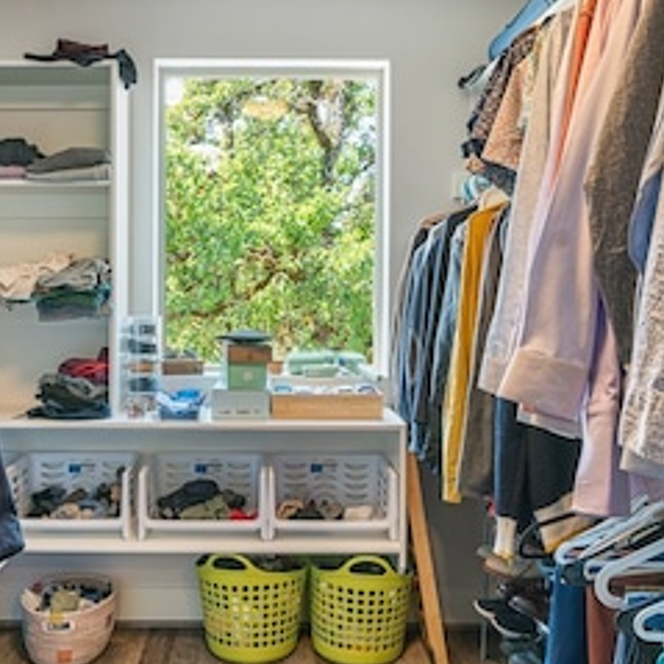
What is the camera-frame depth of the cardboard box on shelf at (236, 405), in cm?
243.8
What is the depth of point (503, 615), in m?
2.215
